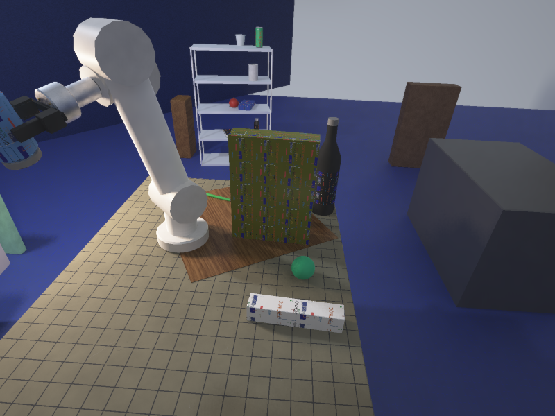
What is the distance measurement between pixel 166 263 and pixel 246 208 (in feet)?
0.808

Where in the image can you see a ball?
[303,267]

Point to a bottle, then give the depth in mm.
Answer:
(327, 171), 944 mm

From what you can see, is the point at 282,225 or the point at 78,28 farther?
the point at 282,225

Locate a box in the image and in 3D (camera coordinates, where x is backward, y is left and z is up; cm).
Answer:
[272,184], at (-80.6, 1.1, 6.0)

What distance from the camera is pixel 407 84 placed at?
2583 millimetres

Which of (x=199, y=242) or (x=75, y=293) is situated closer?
(x=75, y=293)

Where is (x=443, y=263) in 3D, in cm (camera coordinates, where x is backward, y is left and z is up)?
(-164.8, -85.3, -28.7)

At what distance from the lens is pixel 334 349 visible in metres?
0.620

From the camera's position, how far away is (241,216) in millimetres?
870

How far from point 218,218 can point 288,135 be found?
0.368 m

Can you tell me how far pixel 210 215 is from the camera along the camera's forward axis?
1001mm

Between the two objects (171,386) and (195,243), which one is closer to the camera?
(171,386)

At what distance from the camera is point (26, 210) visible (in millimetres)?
2063

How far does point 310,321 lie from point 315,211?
44.4 cm

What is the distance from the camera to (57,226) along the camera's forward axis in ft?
6.331

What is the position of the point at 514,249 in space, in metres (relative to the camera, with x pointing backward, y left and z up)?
(-1.315, -0.971, -0.172)

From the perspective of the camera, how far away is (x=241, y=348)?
2.019ft

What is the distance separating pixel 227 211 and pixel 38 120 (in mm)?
568

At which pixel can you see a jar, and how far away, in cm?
(10,144), 52.2 cm

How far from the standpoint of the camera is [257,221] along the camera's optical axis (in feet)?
2.859
